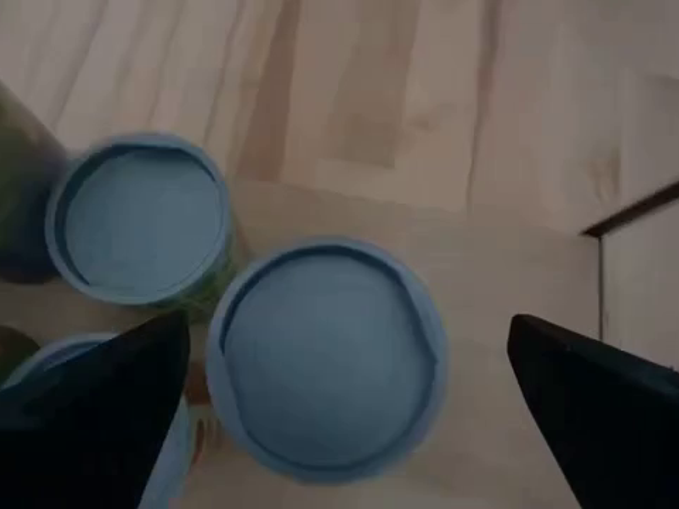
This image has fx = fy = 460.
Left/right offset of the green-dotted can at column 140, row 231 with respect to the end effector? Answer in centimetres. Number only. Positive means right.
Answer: -7.4
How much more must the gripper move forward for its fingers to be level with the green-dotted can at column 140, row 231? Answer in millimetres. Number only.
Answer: 60
